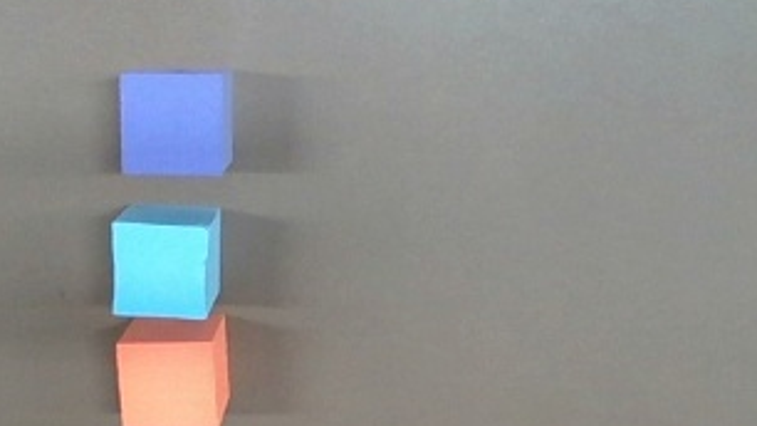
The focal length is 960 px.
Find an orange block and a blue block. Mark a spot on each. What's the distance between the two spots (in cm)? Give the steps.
Orange block: at (171, 362), depth ≈ 60.3 cm
Blue block: at (166, 246), depth ≈ 58.7 cm
Gap across the image ≈ 7.3 cm
Depth gap = 60.3 - 58.7 = 1.6 cm
Distance = √(gap across the image² + depth gap²) = √(7.3² + 1.6²) = 7.5 cm
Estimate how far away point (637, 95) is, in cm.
59.5
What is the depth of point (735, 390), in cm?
63.4
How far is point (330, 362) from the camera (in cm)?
65.5
